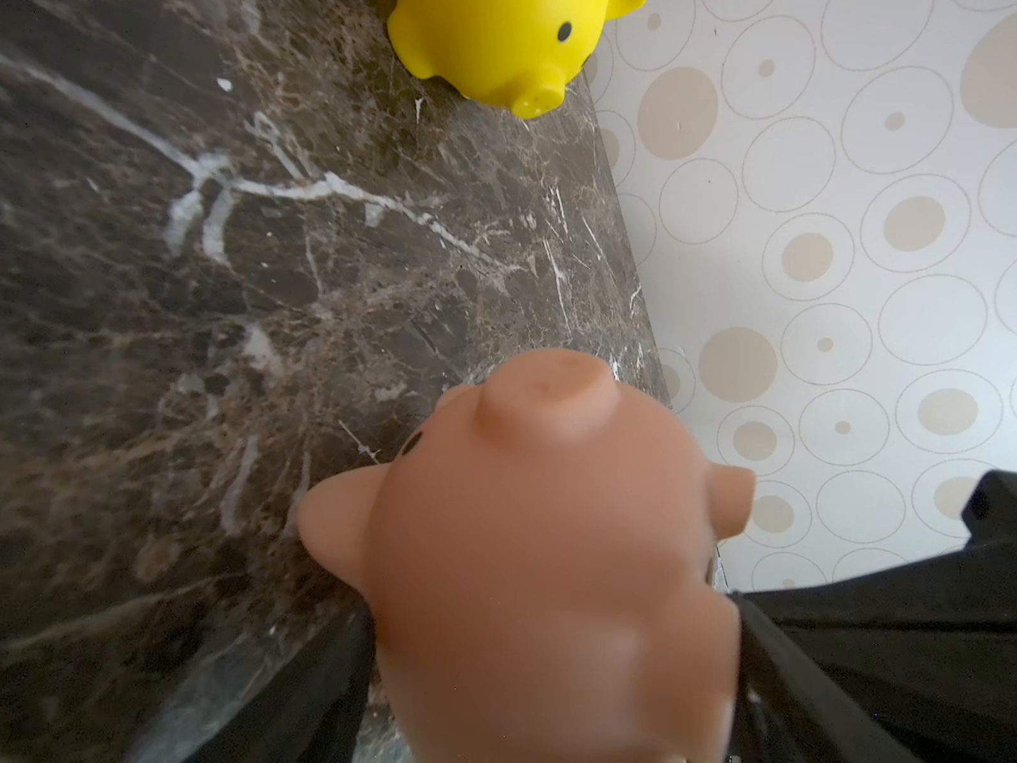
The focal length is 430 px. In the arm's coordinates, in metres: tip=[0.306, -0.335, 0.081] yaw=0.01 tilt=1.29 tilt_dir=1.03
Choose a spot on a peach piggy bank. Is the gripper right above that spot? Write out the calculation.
Peach piggy bank: pixel (522, 547)
Spot straight below the gripper: (544, 623)
Offset right in the image ≈ -0.019 m
Offset up in the image ≈ 0.012 m
Image right, in the arm's axes = (cos(yaw), sin(yaw)) = (cos(0.01), sin(0.01)) = (1.000, 0.010)
Image up, in the arm's axes = (-sin(yaw), cos(yaw)) = (-0.010, 1.000)
Move = offset right × image right + offset up × image up = -0.019 × (1.000, 0.010) + 0.012 × (-0.010, 1.000) = (-0.019, 0.012) m
New position = tip + move = (0.306, -0.335) + (-0.019, 0.012) = (0.287, -0.323) m
Length of the move = √((-0.019)² + 0.012²) = 0.022 m
Lined up (within 0.02 m)? 0.022 ≥ 0.02, so no
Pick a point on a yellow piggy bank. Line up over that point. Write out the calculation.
Yellow piggy bank: pixel (510, 51)
Spot straight below the gripper: (544, 623)
Offset right in the image ≈ -0.010 m
Offset up in the image ≈ 0.214 m
Image right, in the arm's axes = (cos(yaw), sin(yaw)) = (cos(0.01), sin(0.01)) = (1.000, 0.010)
Image up, in the arm's axes = (-sin(yaw), cos(yaw)) = (-0.010, 1.000)
Move = offset right × image right + offset up × image up = -0.010 × (1.000, 0.010) + 0.214 × (-0.010, 1.000) = (-0.012, 0.214) m
New position = tip + move = (0.306, -0.335) + (-0.012, 0.214) = (0.294, -0.121) m
Length of the move = √((-0.012)² + 0.214²) = 0.214 m
Lined up to begin with (within 0.02 m)? 0.214 ≥ 0.02, so no
